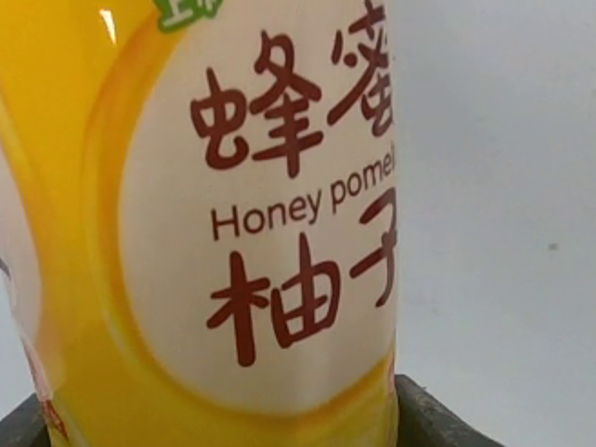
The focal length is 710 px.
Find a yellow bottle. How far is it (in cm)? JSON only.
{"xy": [166, 33], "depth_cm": 7.1}
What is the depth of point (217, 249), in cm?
8.0
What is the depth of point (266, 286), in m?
0.083
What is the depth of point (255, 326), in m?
0.084
